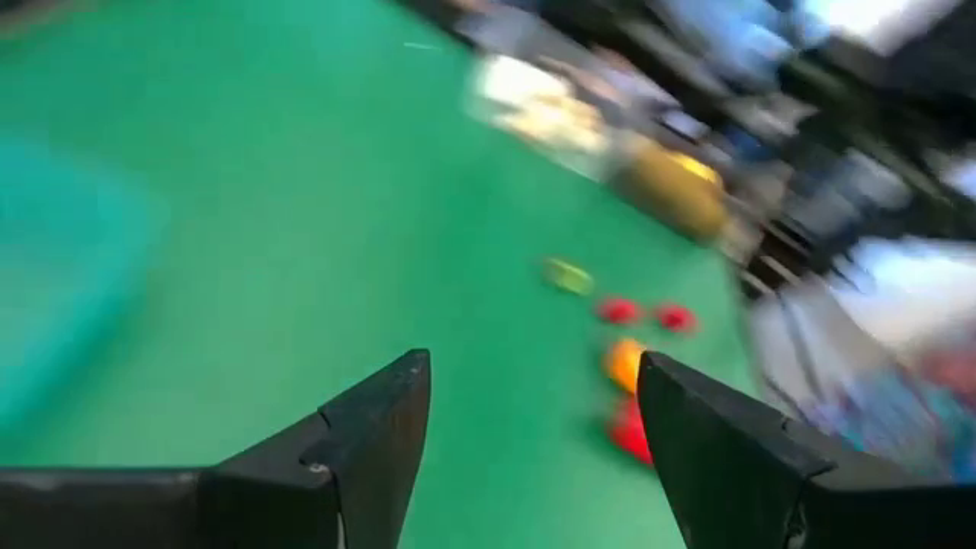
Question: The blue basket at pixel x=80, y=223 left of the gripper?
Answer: Yes

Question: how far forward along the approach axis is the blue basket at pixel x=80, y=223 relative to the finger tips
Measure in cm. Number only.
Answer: 16.0

